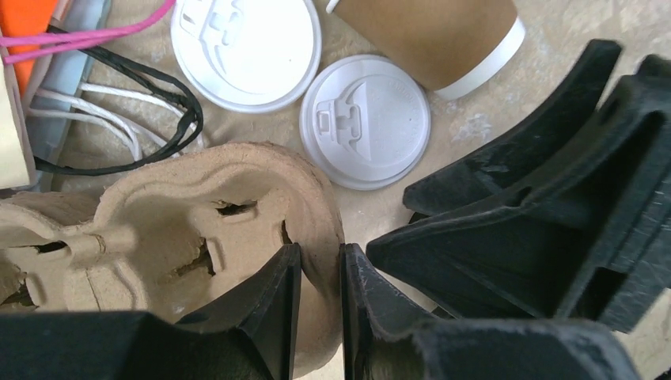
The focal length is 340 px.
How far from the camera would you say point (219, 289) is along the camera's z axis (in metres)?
0.187

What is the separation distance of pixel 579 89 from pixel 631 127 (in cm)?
7.4

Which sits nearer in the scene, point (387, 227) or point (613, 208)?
point (613, 208)

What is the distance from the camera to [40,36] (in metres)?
0.181

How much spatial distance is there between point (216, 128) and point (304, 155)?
0.062m

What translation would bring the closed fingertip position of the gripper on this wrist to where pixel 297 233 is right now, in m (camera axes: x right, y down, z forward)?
(-0.012, -0.007, 0.006)

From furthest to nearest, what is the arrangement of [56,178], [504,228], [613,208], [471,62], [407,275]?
[56,178] > [471,62] > [407,275] > [504,228] > [613,208]

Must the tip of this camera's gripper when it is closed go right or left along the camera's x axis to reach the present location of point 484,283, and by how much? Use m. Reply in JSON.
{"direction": "right", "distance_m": 0.064}

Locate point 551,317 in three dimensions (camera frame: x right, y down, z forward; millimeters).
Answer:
(73, 43, 117)

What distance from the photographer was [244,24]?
0.197m

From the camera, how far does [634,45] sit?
261 mm

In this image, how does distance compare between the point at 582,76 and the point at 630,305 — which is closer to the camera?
the point at 630,305

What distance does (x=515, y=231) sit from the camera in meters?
0.122

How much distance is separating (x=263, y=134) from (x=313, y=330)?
0.137 meters

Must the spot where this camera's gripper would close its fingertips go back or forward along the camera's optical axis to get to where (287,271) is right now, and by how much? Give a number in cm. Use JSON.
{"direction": "back", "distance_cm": 4.2}

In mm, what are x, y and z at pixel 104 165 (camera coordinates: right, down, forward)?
(-156, -18, 222)

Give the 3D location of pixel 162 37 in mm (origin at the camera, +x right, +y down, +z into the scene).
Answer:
(-114, -100, 215)

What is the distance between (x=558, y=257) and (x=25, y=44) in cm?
27.8

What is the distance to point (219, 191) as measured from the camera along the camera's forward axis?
14.5 cm

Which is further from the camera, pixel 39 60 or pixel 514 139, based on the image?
pixel 39 60

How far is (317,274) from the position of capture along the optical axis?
0.468 ft

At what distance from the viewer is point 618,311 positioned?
0.363 feet

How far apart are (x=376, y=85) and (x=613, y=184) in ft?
0.500

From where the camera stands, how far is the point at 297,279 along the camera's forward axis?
0.394 feet

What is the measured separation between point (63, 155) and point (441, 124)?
0.256 m

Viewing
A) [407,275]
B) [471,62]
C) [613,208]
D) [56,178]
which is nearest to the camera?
[613,208]

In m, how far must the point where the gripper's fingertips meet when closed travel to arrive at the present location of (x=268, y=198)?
0.043
